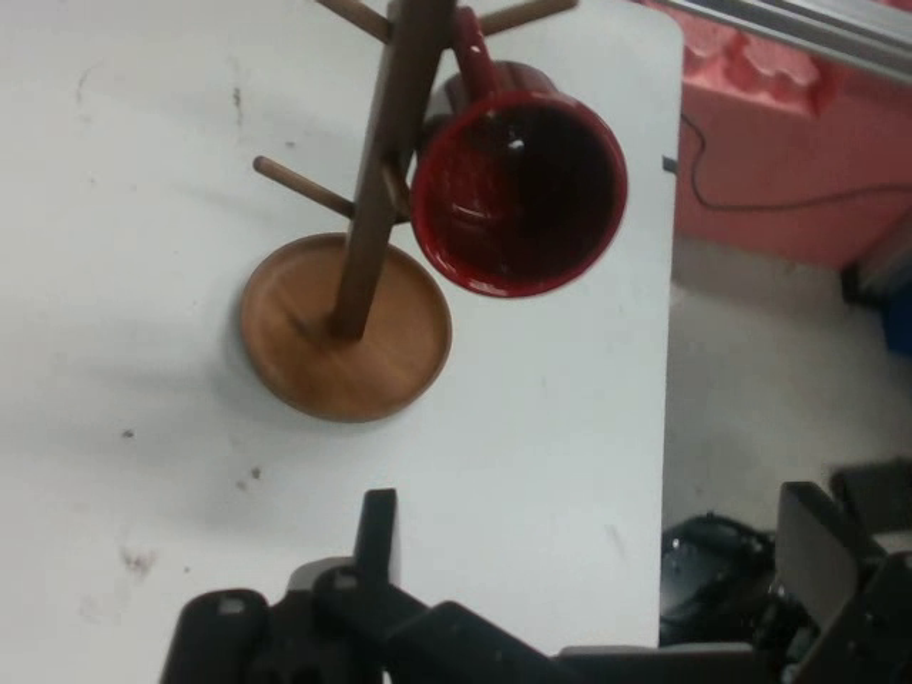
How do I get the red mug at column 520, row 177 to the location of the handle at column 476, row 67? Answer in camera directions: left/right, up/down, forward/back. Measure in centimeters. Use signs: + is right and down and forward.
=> [-2.7, -2.8, -10.0]
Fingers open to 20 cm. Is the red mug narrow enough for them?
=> Yep.
